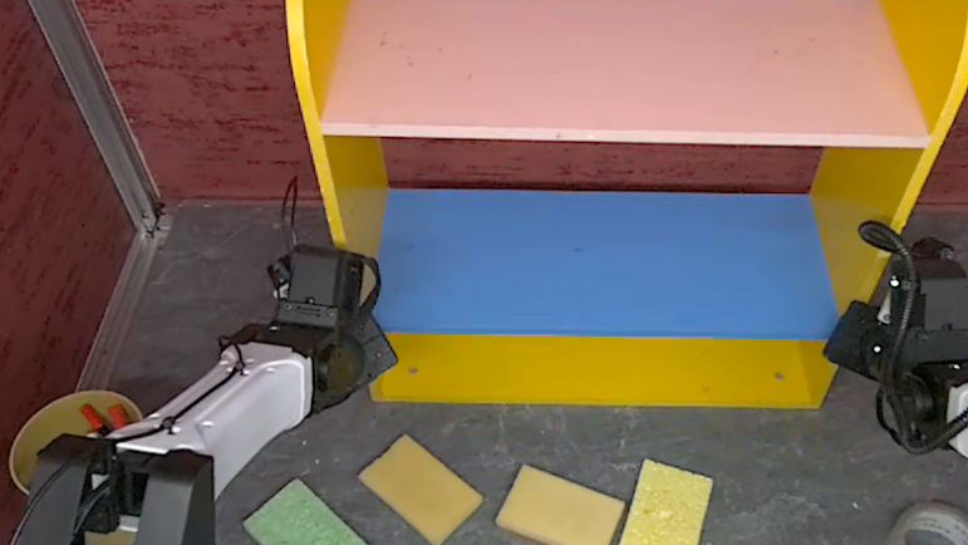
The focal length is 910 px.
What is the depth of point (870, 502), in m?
0.968
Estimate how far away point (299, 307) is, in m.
0.764
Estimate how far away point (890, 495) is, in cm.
97.1
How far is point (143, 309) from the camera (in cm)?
114.4
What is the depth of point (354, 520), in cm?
94.5
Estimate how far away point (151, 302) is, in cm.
114.2
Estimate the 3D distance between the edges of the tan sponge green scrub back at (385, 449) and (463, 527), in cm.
11.6
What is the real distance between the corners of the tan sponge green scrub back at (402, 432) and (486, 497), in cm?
12.0
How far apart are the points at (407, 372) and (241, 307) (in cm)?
23.9
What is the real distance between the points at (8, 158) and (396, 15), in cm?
46.1
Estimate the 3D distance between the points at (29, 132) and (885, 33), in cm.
89.4
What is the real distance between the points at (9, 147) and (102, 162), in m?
0.215
